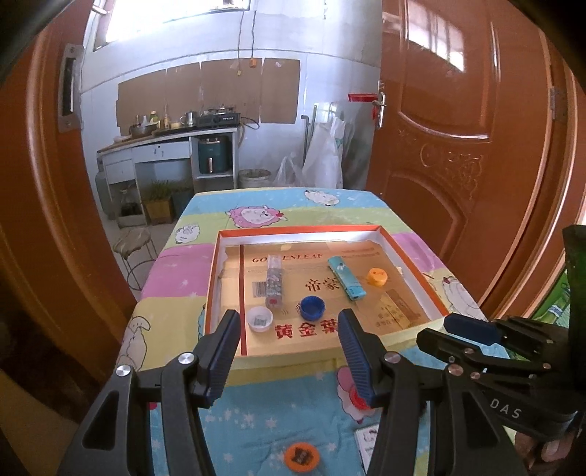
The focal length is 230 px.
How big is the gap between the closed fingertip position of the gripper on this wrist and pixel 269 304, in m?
0.148

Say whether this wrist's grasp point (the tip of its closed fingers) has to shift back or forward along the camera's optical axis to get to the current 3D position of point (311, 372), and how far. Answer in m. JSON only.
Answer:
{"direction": "forward", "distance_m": 0.081}

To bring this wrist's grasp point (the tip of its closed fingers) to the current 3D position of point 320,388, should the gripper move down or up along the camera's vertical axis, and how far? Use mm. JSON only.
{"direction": "down", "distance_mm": 98}

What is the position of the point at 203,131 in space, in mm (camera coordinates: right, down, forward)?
(-606, -857, 1301)

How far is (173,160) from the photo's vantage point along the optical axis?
5.299 feet

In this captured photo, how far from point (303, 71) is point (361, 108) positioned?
64.9cm

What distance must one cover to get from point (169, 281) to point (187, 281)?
30mm

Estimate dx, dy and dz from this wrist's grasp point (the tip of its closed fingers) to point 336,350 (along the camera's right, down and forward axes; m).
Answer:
(0.045, 0.060, 0.079)

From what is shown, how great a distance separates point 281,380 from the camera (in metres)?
0.203

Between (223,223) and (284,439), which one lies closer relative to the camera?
(284,439)

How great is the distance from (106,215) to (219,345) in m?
2.686

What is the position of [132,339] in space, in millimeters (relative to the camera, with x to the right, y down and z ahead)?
(-193, 102, 209)

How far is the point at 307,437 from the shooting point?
0.155 metres

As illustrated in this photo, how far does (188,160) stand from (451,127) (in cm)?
183.4

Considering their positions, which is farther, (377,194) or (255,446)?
(377,194)

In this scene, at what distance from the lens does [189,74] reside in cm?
136.5

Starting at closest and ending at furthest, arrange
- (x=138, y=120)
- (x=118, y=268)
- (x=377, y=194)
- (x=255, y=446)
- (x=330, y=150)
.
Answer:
(x=255, y=446), (x=118, y=268), (x=377, y=194), (x=330, y=150), (x=138, y=120)

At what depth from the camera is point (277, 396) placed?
188 mm

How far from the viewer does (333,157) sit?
1.355 m

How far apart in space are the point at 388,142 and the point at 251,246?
854 mm

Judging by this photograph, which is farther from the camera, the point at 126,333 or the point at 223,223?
the point at 223,223

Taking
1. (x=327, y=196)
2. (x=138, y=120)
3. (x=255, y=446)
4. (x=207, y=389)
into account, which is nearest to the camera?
(x=207, y=389)

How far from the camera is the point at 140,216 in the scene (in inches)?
63.58

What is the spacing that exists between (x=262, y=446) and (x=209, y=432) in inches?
1.98

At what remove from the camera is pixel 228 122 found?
1312 mm

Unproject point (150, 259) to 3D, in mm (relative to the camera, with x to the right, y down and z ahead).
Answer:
(-953, 27, 1316)

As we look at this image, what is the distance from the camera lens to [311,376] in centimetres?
20.8
